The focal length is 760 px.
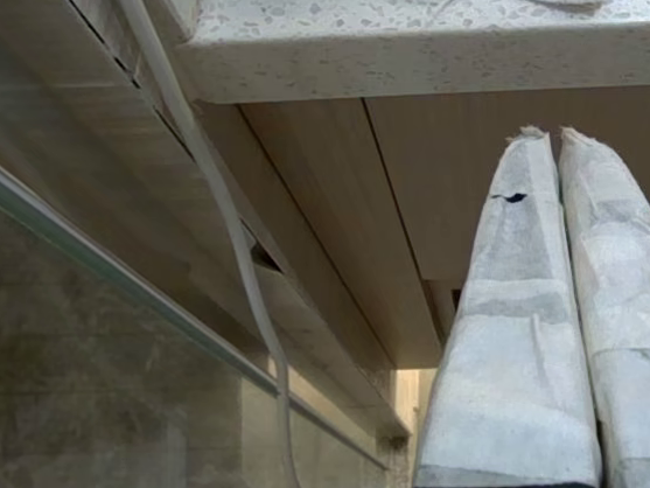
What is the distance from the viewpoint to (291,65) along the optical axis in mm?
276

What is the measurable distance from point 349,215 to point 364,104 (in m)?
0.119

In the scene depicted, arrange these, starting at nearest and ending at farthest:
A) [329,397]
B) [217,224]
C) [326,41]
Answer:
[326,41] → [217,224] → [329,397]

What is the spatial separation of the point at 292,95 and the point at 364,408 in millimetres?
487

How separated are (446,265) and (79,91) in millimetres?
315

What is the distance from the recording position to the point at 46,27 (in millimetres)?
237

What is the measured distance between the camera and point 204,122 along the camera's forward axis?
31.3 cm

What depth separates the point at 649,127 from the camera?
0.356 meters

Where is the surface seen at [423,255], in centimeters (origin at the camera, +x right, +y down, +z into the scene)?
(6.6, 0.8, 50.9)

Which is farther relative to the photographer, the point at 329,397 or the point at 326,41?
the point at 329,397

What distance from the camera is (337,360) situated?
1.897 ft

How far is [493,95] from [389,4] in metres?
0.098

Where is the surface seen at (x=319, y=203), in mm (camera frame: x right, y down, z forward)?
(-2, -23, 440)

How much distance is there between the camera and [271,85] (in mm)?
287

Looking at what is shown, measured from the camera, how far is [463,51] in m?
0.261

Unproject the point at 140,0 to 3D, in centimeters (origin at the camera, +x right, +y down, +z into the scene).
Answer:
(-5.4, -7.3, 23.6)

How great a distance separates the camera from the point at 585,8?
0.241 meters

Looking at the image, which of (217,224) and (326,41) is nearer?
(326,41)

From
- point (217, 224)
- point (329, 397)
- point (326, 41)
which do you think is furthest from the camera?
point (329, 397)

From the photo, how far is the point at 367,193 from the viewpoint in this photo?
1.410ft

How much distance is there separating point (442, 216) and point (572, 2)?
8.83 inches

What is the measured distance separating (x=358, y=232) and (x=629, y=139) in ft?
0.591

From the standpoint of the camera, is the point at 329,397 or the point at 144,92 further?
the point at 329,397
